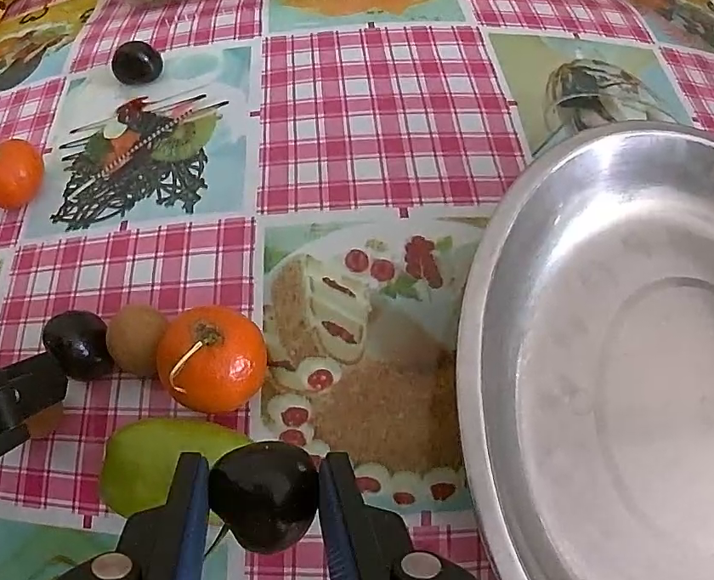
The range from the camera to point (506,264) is 177 mm.
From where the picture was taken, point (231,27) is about 276 mm away.
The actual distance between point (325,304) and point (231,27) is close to 188 mm.
